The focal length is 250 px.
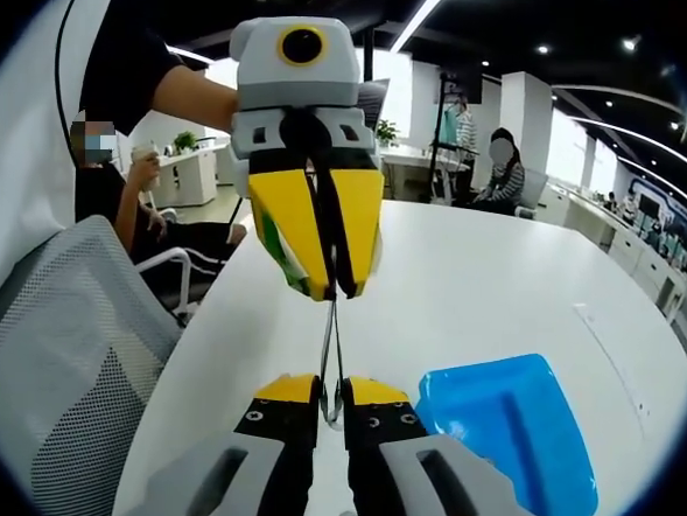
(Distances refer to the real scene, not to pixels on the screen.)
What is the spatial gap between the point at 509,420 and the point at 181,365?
1.002 feet

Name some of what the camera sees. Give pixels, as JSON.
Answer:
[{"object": "tweezers", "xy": [330, 343]}]

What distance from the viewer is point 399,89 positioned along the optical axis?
3450 mm

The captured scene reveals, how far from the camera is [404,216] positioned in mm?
556

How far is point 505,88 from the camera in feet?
9.140

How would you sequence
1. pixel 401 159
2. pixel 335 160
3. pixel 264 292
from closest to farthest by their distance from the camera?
pixel 335 160, pixel 264 292, pixel 401 159

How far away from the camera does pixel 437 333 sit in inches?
9.70

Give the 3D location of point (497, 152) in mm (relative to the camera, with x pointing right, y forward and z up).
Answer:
(1323, 1666, 910)

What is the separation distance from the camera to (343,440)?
14.4 centimetres

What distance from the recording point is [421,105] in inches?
140.20

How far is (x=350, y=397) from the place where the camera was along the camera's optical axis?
0.087 meters

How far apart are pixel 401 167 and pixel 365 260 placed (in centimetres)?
298.6

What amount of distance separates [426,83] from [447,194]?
112.48 inches

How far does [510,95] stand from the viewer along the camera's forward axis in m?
2.732

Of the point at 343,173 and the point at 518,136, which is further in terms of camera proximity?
the point at 518,136

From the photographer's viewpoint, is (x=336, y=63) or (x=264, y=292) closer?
(x=336, y=63)

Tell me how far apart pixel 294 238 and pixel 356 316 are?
212mm

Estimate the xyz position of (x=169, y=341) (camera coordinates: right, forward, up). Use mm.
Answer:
(-186, 205, -89)
